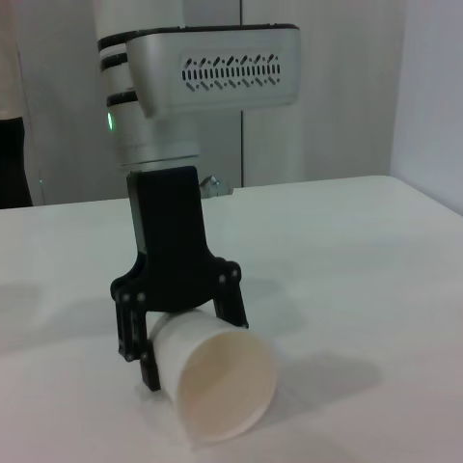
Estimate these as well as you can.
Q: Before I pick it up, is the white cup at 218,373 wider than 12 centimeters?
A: No.
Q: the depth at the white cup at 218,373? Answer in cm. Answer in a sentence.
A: The white cup at 218,373 sits about 37.7 centimeters away.
